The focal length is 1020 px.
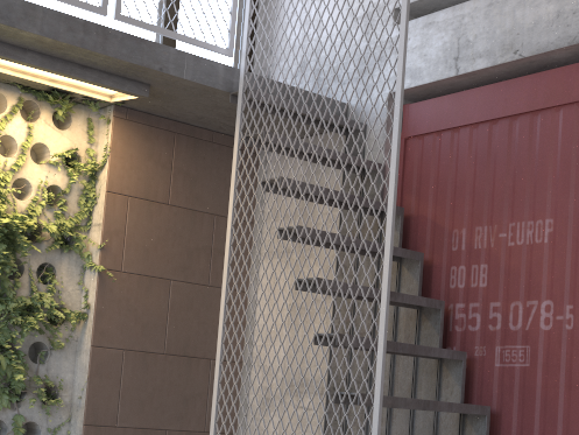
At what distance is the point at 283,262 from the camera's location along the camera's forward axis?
281 inches

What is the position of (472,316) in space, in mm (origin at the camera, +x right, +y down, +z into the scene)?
(1046, 573, 5928)

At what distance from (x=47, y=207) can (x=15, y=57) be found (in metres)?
1.16

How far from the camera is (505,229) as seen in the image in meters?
5.87

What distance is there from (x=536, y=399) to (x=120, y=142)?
10.1 ft

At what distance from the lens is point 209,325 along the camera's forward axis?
23.0ft

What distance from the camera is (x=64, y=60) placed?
19.2ft

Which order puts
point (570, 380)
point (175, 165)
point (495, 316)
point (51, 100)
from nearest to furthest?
point (570, 380), point (495, 316), point (51, 100), point (175, 165)

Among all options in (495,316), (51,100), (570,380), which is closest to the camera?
(570,380)

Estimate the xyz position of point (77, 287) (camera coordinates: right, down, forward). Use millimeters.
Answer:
(-1384, 455, 6579)

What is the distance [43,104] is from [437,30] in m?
2.51

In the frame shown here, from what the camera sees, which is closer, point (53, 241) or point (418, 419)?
point (418, 419)

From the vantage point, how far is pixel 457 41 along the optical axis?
20.5 ft

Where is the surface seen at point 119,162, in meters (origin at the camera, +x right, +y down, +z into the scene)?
(-1.11, -0.36, 6.66)

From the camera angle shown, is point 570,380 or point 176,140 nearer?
point 570,380

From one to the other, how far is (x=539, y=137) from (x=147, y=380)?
289cm

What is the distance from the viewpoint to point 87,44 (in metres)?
5.67

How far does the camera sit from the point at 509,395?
18.5ft

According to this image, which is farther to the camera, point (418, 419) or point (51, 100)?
point (51, 100)

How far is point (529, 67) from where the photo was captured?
5987mm

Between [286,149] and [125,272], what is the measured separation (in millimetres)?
1346

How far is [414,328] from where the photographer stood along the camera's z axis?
610cm

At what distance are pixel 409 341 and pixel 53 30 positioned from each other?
2708 millimetres
